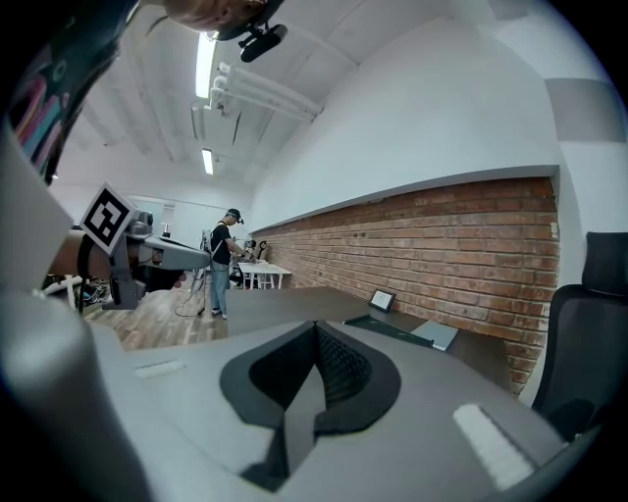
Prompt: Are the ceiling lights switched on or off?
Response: The ceiling lights are switched on.

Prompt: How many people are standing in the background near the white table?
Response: There is one person standing there.

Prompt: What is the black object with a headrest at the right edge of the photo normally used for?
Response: Sitting on

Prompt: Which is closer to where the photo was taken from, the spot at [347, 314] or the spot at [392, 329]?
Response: The spot at [392, 329] is closer to the camera.

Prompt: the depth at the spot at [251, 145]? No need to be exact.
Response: Depth: 257 centimeters.

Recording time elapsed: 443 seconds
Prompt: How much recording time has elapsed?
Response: 443 seconds

